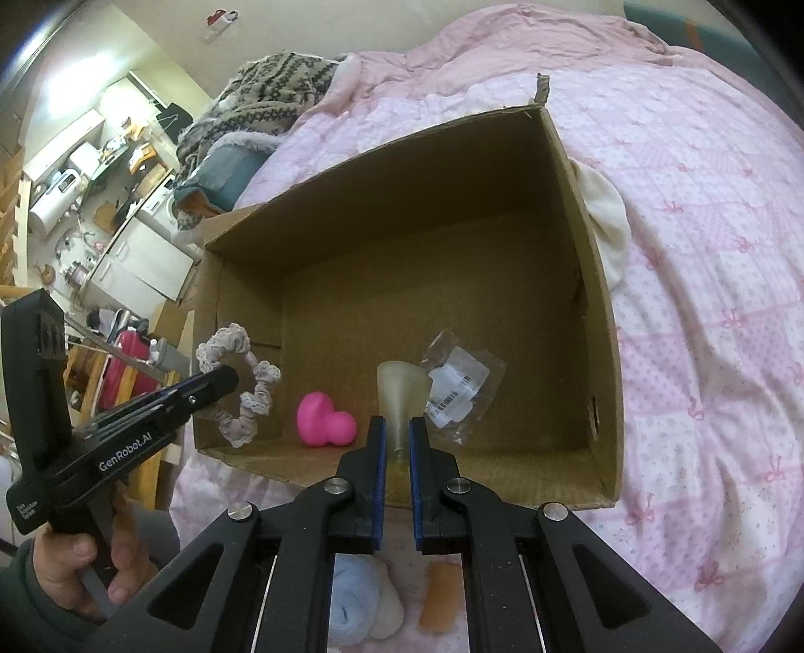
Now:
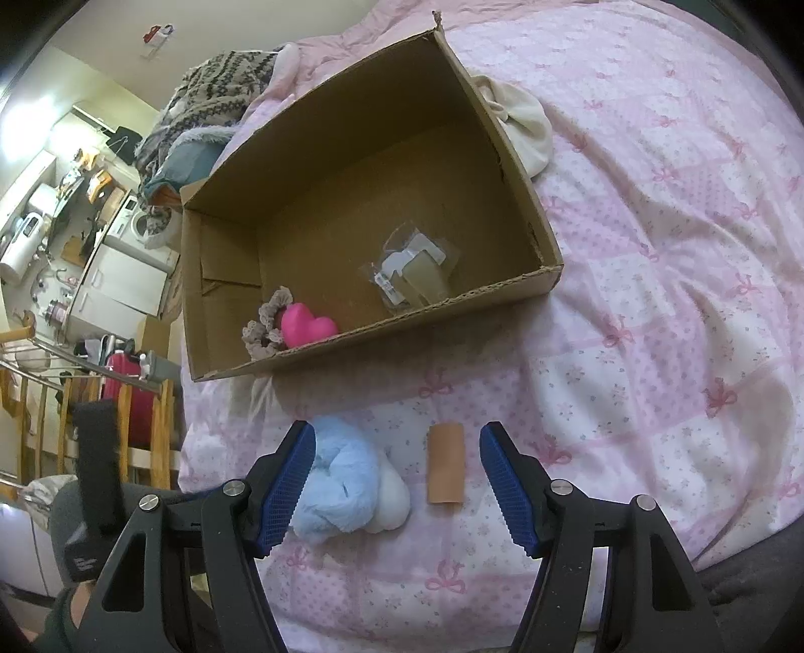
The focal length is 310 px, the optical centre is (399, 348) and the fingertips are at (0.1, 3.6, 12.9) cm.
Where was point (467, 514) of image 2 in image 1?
[452, 639]
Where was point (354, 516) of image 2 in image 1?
[350, 636]
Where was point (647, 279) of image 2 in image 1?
[687, 453]
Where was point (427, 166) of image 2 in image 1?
[489, 262]
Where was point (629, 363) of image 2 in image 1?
[642, 543]
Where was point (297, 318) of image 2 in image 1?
[315, 413]
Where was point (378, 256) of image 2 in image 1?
[414, 359]
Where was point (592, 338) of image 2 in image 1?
[616, 512]
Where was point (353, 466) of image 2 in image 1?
[356, 595]
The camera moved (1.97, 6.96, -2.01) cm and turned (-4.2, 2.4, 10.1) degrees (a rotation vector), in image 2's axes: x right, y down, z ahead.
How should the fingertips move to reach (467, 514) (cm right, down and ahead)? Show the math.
Match in image 1: (452, 639)
Lens distortion: too large to triangulate
Estimated depth ≈ 16.4 cm
Right of the camera ≈ 4.1 cm
Down from the camera ≈ 10.0 cm
Offset = (right, down, depth) - fingertips = (4.1, 10.0, 16.4) - (0.1, 3.6, 12.9) = (4.0, 6.4, 3.5) cm
Between the fingers? no
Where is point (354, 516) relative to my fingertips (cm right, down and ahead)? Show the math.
Match in image 1: (350, 636)
Lens distortion: too large to triangulate
Estimated depth ≈ 15.1 cm
Right of the camera ≈ -2.5 cm
Down from the camera ≈ 9.2 cm
Offset = (right, down, depth) - fingertips = (-2.5, 9.2, 15.1) - (0.1, 3.6, 12.9) = (-2.6, 5.6, 2.2) cm
Between the fingers? no
